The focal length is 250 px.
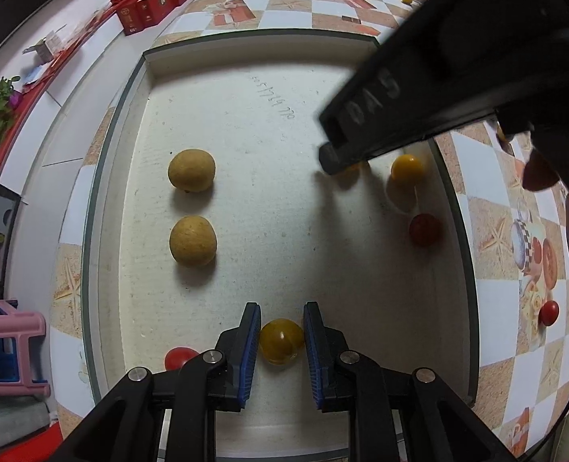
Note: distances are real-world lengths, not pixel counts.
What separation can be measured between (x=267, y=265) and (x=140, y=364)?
101 mm

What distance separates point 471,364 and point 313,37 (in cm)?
26.4

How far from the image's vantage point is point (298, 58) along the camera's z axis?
18.6 centimetres

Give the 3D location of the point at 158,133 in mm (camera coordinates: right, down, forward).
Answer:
(-94, -74, 159)

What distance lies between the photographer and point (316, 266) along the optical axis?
135 mm

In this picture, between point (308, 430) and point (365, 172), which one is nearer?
point (308, 430)

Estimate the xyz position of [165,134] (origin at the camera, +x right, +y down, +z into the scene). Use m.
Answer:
(-0.088, -0.072, 0.159)

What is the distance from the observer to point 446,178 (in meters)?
0.122

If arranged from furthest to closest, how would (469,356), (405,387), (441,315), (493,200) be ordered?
(493,200)
(441,315)
(469,356)
(405,387)

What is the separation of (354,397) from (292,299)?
0.243 ft

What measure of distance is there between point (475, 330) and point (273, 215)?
0.134 metres

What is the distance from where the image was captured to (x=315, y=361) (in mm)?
75

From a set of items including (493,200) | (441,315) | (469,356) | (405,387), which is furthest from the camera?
(493,200)

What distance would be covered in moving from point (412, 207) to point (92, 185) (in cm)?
20.1

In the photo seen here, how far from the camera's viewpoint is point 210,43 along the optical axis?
0.529 feet

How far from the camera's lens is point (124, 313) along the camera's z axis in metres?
0.124

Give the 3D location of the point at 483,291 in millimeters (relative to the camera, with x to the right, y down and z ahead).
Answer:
(147, 42, 135)

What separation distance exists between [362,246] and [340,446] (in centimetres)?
11.2

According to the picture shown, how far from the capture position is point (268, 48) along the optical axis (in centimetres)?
17.5

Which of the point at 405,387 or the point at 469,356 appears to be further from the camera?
the point at 469,356

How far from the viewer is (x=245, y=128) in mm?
160

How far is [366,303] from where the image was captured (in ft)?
0.427

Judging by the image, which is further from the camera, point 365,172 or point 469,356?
point 365,172
